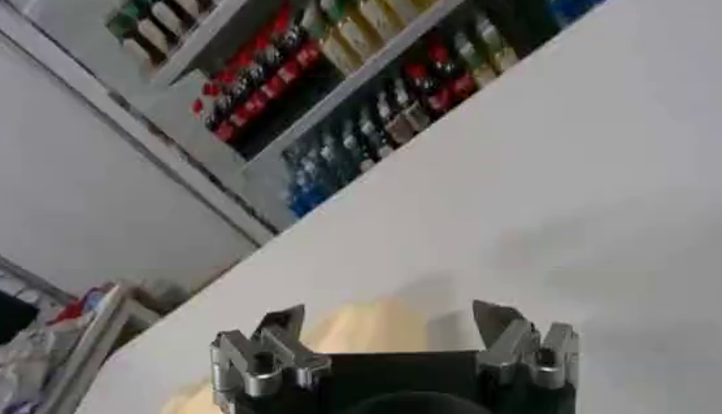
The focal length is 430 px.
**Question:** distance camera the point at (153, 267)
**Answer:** The point at (153, 267) sits about 2.54 m away.

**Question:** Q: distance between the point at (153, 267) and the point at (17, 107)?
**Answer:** That's roughly 1.02 m.

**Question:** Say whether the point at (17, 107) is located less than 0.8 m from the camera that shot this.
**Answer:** No.

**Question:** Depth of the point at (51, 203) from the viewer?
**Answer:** I'd estimate 2.31 m.

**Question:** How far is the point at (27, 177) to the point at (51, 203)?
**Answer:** Around 0.16 m, point to point.

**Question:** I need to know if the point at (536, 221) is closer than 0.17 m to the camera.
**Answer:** No.

